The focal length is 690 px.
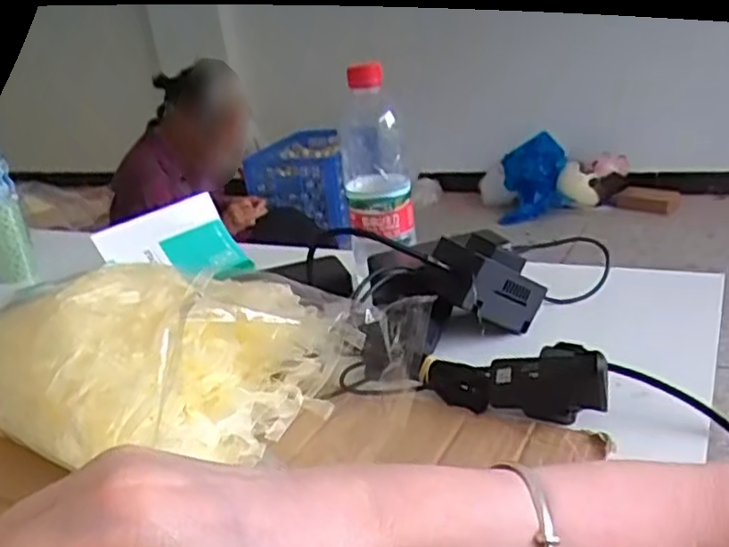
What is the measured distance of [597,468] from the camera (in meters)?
0.28

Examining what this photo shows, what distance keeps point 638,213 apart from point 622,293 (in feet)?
7.51

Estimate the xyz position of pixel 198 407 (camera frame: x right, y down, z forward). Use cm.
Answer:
(-10.9, 8.8, 45.3)

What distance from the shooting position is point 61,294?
0.51 metres

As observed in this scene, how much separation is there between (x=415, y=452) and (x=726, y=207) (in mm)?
2370

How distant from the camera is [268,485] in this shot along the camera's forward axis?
0.688 ft

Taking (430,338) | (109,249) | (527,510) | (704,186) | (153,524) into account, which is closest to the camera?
(153,524)

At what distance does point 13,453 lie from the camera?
18.85 inches

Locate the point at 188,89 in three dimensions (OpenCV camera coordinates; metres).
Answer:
(-0.429, -0.449, 1.678)

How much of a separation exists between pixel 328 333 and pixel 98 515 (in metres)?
0.31

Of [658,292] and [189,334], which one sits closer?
[189,334]

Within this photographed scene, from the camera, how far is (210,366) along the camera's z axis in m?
0.47

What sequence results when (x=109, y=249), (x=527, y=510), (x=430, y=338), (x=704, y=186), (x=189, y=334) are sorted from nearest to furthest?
(x=527, y=510)
(x=189, y=334)
(x=430, y=338)
(x=109, y=249)
(x=704, y=186)

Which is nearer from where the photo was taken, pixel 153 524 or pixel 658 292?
pixel 153 524

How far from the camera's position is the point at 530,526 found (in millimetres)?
238

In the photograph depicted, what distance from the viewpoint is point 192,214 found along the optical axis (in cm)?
77.0

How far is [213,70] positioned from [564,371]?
4.572 ft

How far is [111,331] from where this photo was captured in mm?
475

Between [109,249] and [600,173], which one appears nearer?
[109,249]

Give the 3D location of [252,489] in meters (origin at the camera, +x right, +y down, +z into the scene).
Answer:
(-0.033, 0.064, 0.203)

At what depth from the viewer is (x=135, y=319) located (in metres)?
0.49

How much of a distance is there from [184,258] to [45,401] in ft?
1.17

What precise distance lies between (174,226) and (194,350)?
0.32 meters
